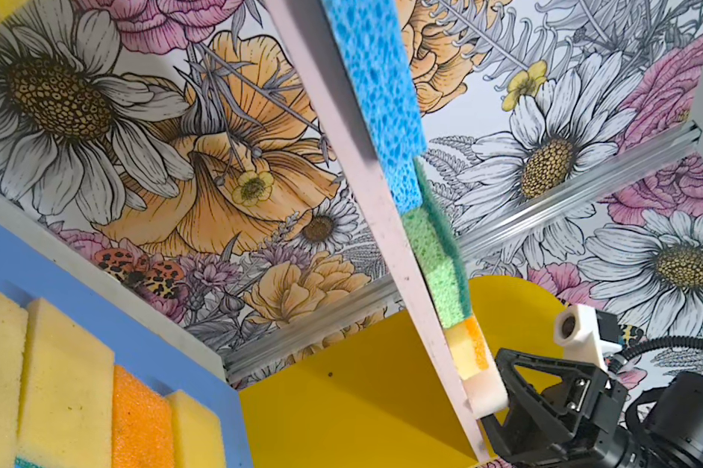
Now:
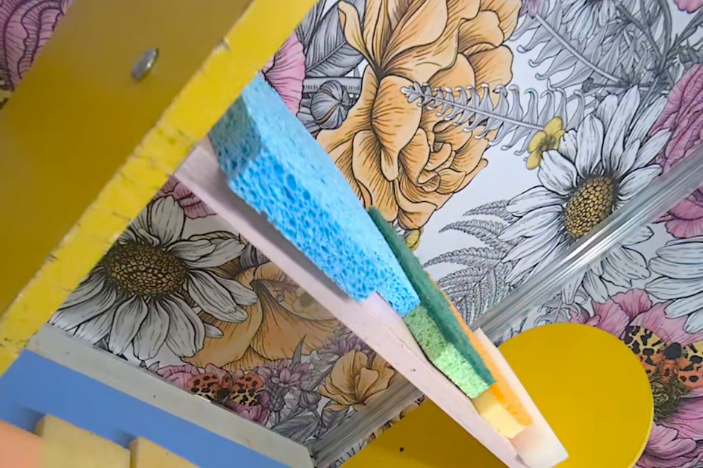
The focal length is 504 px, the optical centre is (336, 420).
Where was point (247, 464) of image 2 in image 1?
[163, 359]
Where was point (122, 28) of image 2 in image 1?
out of view
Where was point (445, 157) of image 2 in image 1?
[426, 68]
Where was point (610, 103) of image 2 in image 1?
[593, 63]
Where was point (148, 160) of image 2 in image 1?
out of view
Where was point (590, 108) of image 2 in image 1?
[575, 62]
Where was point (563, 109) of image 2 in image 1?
[551, 53]
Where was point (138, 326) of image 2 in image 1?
[42, 171]
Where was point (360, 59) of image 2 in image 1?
out of view
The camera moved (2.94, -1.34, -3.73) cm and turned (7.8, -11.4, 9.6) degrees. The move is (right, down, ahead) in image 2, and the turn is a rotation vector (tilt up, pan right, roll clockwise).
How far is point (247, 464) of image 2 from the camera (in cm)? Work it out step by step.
Same point in image 1: (163, 359)
Lens distortion: small
With the camera's turn undone = (163, 359) rotated by (-7.8, 11.4, -9.6) degrees = (268, 449)
Parallax in x = 268 - 247 = 21 px
Pixels from centre = 268 - 336 = -68 px
Depth = (focal length * move right - pixels from centre * move ahead) / parallax = (504 * 2.94 - (-68) * (-3.73)) / 21 = (1481.76 - 253.64) / 21 = 1228.12 / 21 = 58.5 cm
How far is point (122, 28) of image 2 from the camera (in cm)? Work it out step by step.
Same point in image 1: out of view, so can't triangulate
Depth: about 19.4 cm
